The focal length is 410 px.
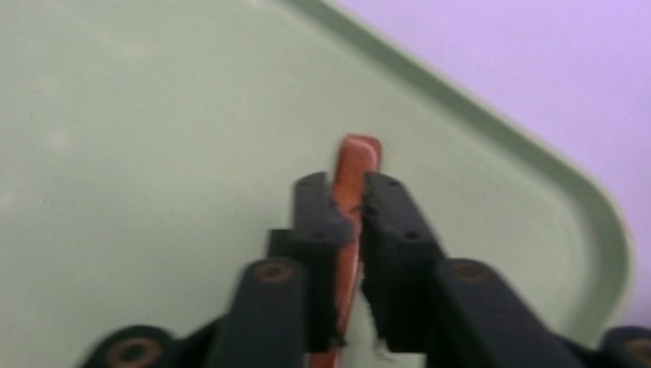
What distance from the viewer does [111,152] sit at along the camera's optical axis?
164 millimetres

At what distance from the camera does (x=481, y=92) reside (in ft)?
0.557

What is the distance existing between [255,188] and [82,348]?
0.283 ft

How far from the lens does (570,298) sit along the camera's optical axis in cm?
14.8

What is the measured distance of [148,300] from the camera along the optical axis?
0.494 feet

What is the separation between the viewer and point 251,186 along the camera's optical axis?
0.159 metres

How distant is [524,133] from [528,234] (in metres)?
0.037

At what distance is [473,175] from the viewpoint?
0.158 m

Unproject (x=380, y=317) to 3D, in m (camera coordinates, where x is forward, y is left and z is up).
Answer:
(0.079, -0.010, -0.026)

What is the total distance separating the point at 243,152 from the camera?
0.162 meters

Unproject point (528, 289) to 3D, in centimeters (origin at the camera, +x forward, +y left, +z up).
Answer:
(14.9, -7.2, -3.8)

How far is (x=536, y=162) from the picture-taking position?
15.5cm

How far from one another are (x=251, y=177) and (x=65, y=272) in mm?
80

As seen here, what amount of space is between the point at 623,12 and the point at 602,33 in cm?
1.4

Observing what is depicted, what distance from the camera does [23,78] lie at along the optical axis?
172 millimetres

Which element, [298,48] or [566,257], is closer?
[566,257]

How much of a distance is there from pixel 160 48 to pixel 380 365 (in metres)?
0.153

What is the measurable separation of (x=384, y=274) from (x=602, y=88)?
0.483 ft

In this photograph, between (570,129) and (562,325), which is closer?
(562,325)

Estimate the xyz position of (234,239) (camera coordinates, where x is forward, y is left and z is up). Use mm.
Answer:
(155, 35, -21)
